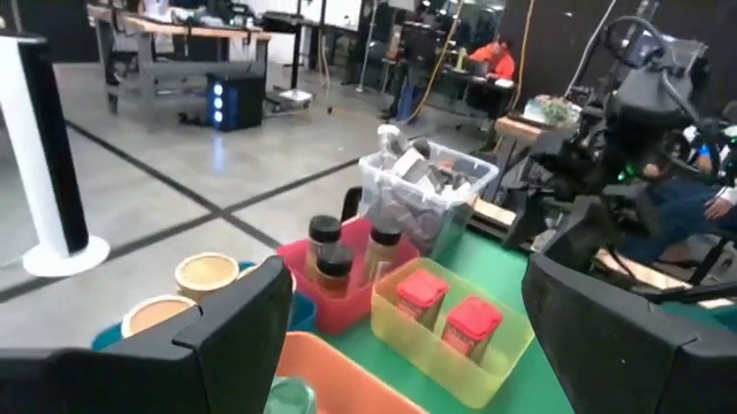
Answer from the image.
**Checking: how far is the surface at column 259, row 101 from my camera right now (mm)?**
Approximately 3541 mm

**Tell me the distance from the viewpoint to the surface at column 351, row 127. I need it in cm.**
Approximately 427.2 cm

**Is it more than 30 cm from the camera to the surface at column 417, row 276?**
Yes

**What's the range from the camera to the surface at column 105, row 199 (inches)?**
Approximately 84.1 in

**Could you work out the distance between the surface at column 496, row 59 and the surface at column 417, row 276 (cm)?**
Approximately 393.3 cm

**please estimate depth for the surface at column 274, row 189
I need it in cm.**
Approximately 259.2 cm

